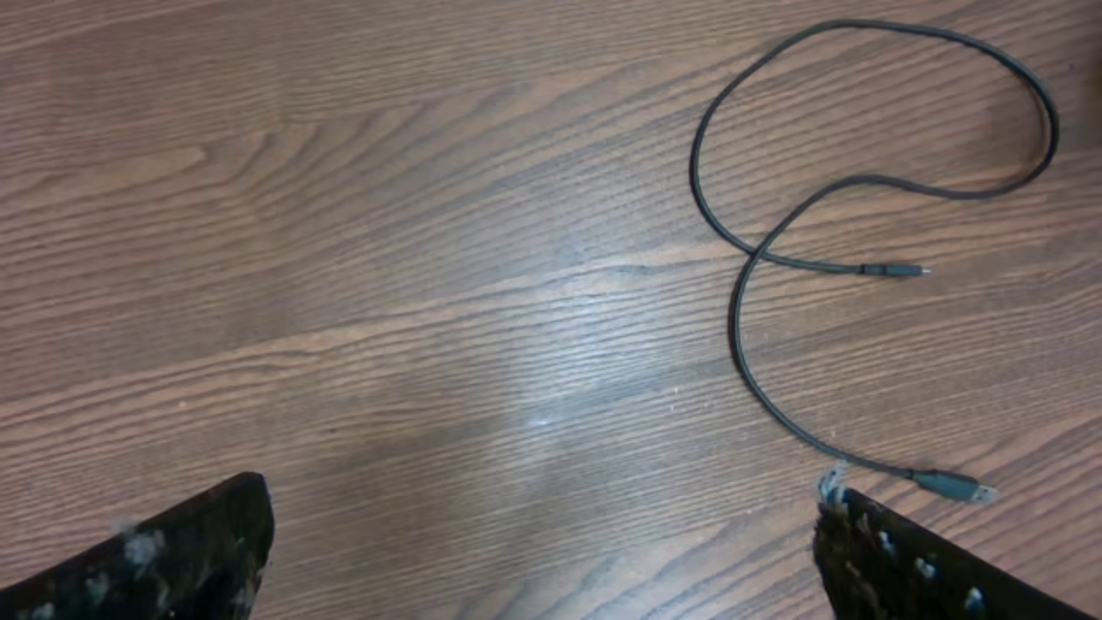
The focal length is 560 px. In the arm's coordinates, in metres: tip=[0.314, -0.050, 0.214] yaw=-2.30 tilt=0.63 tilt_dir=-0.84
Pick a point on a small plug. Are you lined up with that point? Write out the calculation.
Small plug: at (958, 488)
Spot straight below the gripper: (518, 439)
Gap right in the picture ≈ 0.258 m
Gap up in the picture ≈ -0.027 m
Picture right, in the arm's axes = (cos(yaw), sin(yaw)) = (cos(-2.30), sin(-2.30)) = (-0.666, -0.746)
Picture up, in the arm's axes = (-sin(yaw), cos(yaw)) = (0.746, -0.666)
Move = gap right · picture right + gap up · picture up = 0.258 · (-0.666, -0.746) + (-0.027) · (0.746, -0.666) = (-0.192, -0.174) m
New position = tip + move = (0.314, -0.050) + (-0.192, -0.174) = (0.122, -0.224) m
Length of the move = √((-0.192)² + (-0.174)²) = 0.259 m
Lined up (within 0.02 m)? 0.259 ≥ 0.02, so no
